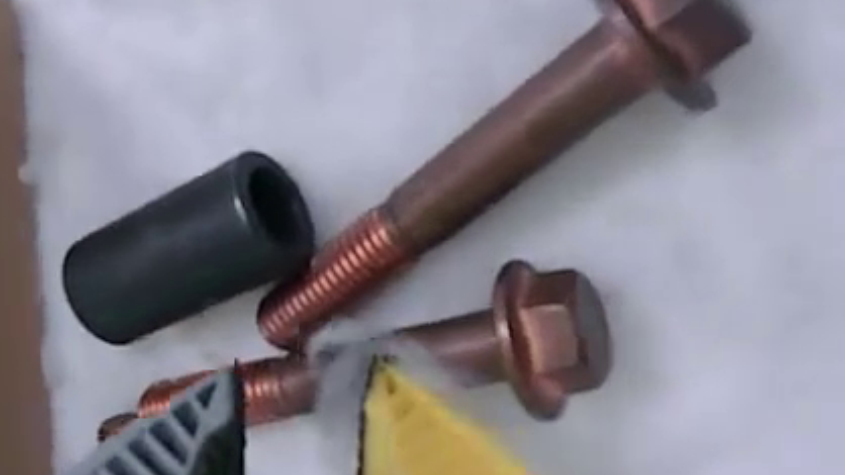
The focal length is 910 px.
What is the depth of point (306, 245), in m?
0.135
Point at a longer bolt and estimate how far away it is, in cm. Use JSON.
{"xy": [526, 134], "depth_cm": 11.2}
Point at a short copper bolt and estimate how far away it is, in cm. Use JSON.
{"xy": [526, 338], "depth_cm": 11.8}
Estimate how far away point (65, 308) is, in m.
0.164
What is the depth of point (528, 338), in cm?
11.8
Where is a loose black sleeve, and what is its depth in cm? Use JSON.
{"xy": [186, 249], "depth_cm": 13.2}
